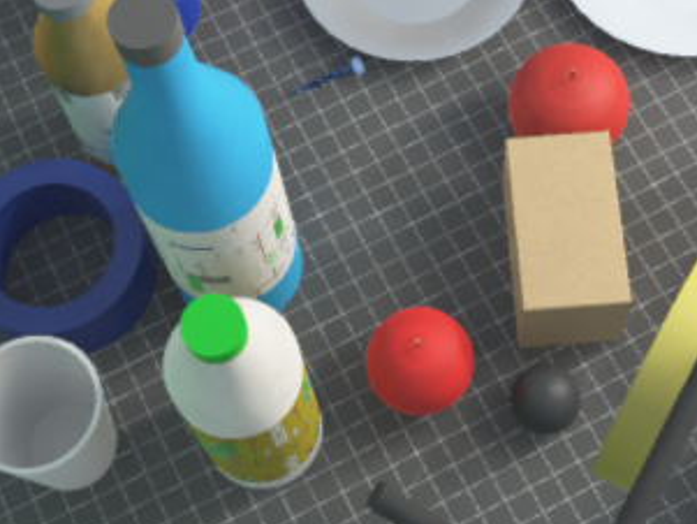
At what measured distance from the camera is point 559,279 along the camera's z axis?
2.732ft

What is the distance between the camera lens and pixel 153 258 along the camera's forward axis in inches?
36.01

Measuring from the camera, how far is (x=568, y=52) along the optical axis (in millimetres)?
888

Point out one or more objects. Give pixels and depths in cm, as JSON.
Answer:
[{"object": "box", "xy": [566, 239], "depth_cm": 84.0}]

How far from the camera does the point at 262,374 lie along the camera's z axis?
0.735m

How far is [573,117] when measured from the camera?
87.5cm

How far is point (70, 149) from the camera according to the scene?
958 millimetres

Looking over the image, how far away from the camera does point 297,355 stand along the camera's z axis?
2.487 ft

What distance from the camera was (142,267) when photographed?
0.886 m
